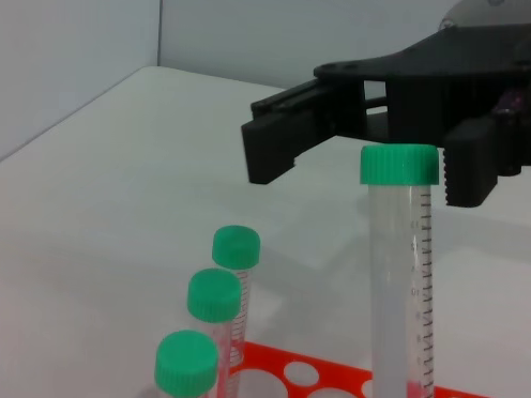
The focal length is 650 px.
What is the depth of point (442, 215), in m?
0.568
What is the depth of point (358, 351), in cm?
40.1
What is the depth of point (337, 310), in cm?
43.4
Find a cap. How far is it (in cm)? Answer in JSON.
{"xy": [186, 365], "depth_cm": 21.4}
